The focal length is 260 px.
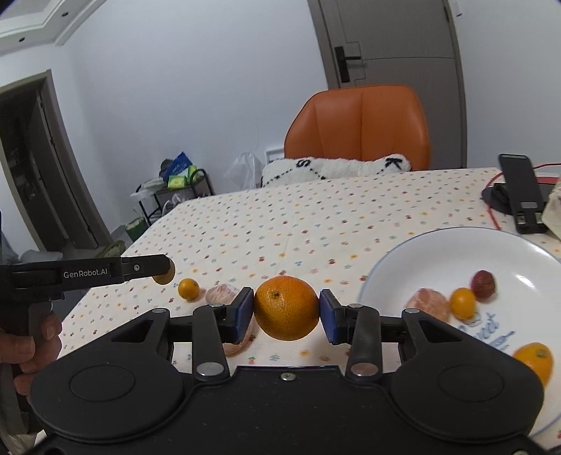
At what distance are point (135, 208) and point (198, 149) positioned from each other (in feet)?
2.631

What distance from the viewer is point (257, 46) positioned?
4.518 ft

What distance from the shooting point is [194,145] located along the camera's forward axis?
184.3cm

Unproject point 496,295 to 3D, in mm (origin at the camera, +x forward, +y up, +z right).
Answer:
(169, -60, 190)

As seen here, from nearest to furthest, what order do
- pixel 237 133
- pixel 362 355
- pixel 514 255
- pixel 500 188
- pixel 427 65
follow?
pixel 362 355 < pixel 514 255 < pixel 500 188 < pixel 427 65 < pixel 237 133

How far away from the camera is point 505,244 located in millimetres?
181

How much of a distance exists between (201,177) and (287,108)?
0.796 meters

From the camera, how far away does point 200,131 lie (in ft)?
5.817

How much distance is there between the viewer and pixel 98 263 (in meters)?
0.140

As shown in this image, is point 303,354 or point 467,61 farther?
point 467,61

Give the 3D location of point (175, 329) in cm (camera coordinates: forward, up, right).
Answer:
(8.5, -3.7, -3.8)

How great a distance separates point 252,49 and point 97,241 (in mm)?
2465

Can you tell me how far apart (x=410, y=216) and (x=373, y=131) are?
48.2 centimetres

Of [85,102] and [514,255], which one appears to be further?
[85,102]

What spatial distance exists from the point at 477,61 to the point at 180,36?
1887 mm

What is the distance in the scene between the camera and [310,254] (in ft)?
1.009

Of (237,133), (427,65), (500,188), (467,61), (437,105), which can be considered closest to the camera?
(500,188)

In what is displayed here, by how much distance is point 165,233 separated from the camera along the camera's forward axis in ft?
1.535

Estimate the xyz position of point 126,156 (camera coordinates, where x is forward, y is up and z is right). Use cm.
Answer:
(202.6, 64.5, -138.8)

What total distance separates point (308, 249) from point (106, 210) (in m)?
2.789

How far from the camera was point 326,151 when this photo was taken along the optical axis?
810 mm

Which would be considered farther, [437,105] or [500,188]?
[437,105]

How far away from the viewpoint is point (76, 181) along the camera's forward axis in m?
2.022
